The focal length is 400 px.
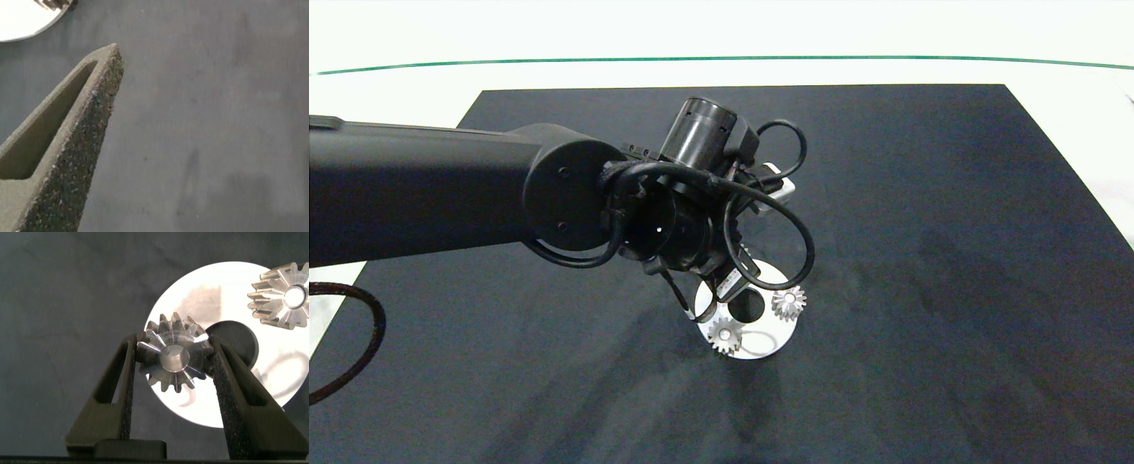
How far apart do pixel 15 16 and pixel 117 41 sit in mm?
104

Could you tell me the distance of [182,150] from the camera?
15.16 inches

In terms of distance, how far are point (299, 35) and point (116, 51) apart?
0.990ft

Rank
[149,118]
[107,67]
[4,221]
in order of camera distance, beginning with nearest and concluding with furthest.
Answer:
[4,221] < [107,67] < [149,118]

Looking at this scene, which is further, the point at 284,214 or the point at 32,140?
the point at 284,214

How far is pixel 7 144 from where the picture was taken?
9.3 centimetres

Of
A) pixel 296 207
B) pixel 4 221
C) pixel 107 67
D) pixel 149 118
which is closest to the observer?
pixel 4 221

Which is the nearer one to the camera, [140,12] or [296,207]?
[296,207]

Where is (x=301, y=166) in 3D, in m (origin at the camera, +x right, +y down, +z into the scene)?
(0.135, 0.048, 0.361)

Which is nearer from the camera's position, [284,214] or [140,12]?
[284,214]

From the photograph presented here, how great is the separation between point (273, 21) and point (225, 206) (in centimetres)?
18.4

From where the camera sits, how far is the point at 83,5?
425 mm

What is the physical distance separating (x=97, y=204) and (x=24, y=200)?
1.056 ft

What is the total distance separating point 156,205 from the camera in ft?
1.260

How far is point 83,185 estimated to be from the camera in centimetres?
10.5

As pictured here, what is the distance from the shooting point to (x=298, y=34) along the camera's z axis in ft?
1.231

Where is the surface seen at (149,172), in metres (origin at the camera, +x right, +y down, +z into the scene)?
(-0.002, 0.052, 0.389)

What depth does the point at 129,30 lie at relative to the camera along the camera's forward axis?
1.348ft

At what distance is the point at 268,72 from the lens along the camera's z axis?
14.84 inches

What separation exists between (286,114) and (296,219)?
3.79 inches

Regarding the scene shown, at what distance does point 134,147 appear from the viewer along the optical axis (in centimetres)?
39.5

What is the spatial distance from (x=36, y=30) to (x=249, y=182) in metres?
0.256

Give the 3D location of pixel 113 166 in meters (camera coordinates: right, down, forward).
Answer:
(-0.035, 0.046, 0.397)
